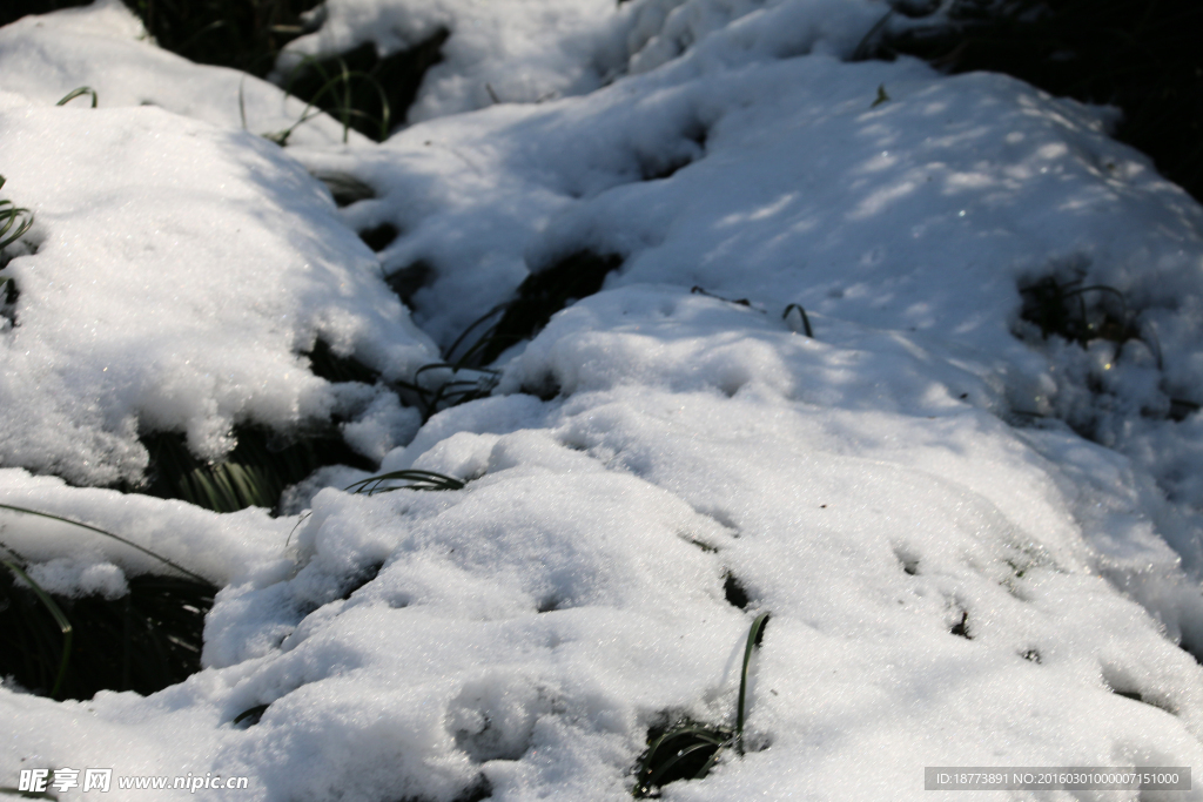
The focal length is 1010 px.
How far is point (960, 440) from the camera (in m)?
0.761
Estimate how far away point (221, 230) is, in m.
0.842
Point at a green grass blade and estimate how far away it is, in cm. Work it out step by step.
Position in the image: (745, 678)
Edge pixels: (736, 749), (760, 613)
Span in the image = √((760 − 736)² + (749 − 613)²) = 138 px
Physical span ≈ 8.0 cm
Distance from the camera = focal length × physical span ÷ span in the image = 1010 × 8.0 ÷ 138 = 58.6 cm
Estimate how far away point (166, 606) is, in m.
0.669
